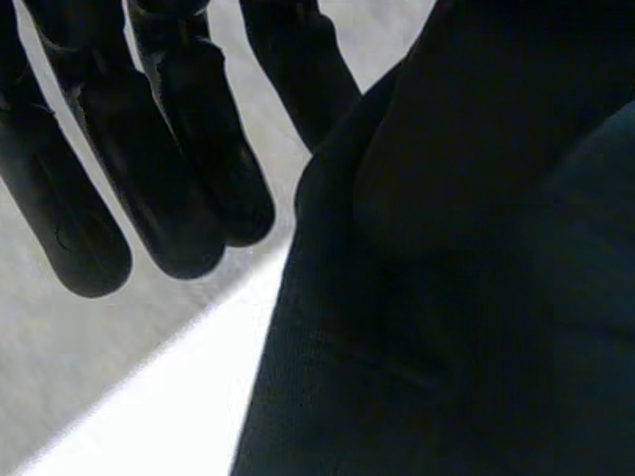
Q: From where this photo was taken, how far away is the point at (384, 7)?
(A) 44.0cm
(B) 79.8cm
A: B
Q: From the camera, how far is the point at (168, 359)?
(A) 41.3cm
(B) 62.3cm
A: B
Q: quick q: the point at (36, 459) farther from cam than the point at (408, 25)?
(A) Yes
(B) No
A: B
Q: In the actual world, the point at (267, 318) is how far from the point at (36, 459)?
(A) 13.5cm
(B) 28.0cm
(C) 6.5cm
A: B
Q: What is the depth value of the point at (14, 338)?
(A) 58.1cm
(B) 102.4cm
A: A
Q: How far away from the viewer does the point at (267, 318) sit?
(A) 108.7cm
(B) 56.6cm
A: B
